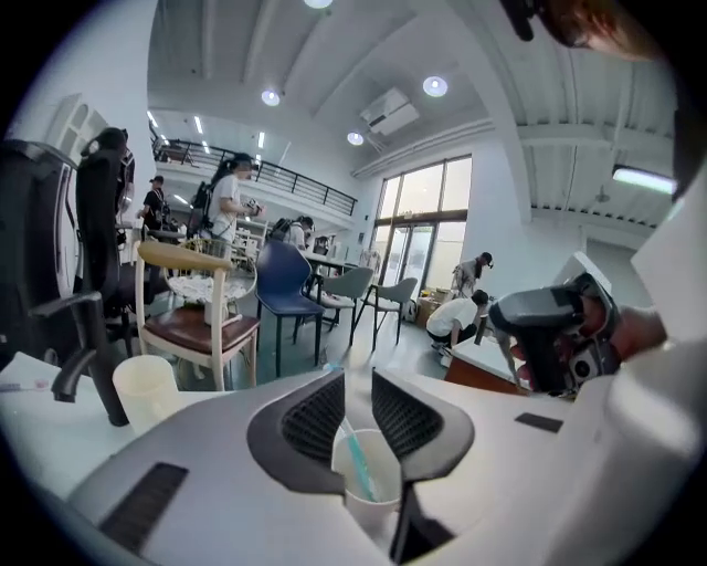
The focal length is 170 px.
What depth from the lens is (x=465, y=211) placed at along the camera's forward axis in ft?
11.219

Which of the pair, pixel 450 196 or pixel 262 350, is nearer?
pixel 262 350

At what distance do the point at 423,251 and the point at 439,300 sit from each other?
1705 mm

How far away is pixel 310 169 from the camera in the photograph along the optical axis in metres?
5.359

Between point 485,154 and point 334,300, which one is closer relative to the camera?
point 334,300

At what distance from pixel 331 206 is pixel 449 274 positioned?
4916 mm

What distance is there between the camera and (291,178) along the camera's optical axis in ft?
16.926

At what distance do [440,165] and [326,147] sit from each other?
13.670 ft

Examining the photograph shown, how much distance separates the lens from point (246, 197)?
4.510m

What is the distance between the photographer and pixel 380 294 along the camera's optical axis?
163.3 cm

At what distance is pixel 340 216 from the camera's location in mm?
6276

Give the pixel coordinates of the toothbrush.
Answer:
[360, 458]

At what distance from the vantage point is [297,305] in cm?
106.9

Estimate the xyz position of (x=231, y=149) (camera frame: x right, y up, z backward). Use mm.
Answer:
(-4699, 5130, -4367)

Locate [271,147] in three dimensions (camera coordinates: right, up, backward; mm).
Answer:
(-3013, 4909, -4553)

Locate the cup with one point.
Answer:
(367, 519)

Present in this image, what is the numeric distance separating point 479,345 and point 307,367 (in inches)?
44.75

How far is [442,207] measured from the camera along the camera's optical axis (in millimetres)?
3985

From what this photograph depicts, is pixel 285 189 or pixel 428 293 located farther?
pixel 285 189
